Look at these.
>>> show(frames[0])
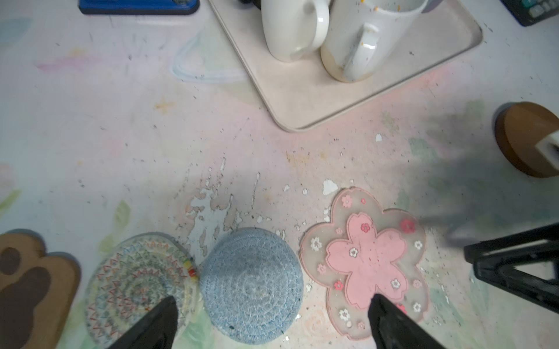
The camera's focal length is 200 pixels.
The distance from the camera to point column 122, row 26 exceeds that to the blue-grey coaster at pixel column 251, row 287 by 6.2 cm.
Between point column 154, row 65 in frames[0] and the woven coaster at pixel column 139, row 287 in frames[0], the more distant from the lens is point column 154, row 65 in frames[0].
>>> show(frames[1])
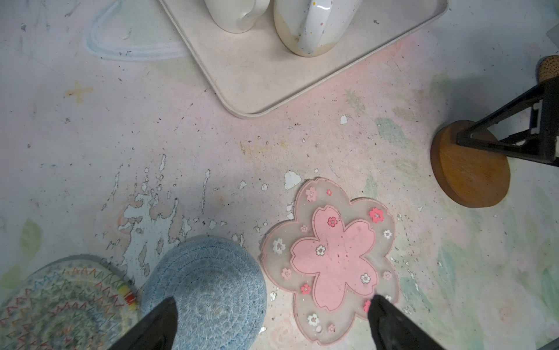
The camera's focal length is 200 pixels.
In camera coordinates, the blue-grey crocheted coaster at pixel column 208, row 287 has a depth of 18.1 cm.
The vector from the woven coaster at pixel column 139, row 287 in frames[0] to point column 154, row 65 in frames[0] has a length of 25.3 cm.
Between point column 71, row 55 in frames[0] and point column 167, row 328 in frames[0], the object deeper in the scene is point column 71, row 55 in frames[0].
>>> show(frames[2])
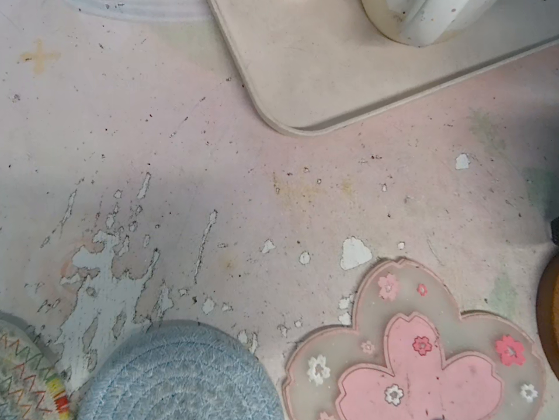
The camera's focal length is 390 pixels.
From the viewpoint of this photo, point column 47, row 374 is 19.2 cm away.
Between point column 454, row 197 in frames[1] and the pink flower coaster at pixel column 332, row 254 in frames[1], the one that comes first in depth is the pink flower coaster at pixel column 332, row 254 in frames[1].
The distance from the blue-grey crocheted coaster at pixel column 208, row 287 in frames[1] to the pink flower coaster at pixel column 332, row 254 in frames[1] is 12.8 cm.
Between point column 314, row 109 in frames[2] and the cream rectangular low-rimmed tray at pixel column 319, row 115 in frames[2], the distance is 0.5 cm.
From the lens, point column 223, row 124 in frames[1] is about 21.5 cm away.
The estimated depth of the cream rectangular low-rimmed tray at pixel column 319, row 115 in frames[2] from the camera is 26.7 cm.
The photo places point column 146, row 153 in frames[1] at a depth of 19.6 cm.
